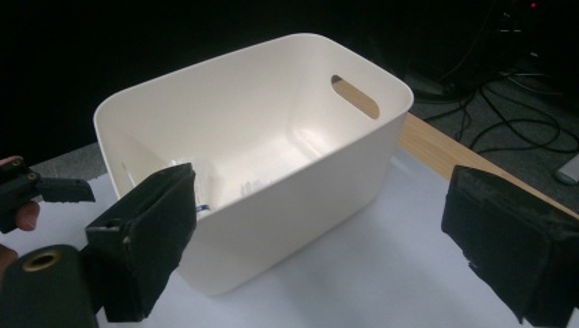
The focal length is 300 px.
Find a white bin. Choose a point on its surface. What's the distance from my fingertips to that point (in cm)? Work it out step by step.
Where the fingertips would meet: at (312, 186), depth ≈ 11.2 cm
White bin: at (247, 114), depth ≈ 38.5 cm
Forward = object depth - fingertip depth = 38.5 - 11.2 = 27.3 cm
Right of the fingertips ≈ -6.1 cm
Down from the fingertips ≈ -7.3 cm
Total distance = √(forward² + right² + down²) = √(27.3² + (-6.1)² + (-7.3)²) = 28.9 cm
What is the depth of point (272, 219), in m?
0.234
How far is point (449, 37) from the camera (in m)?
1.271
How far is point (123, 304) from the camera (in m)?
0.065
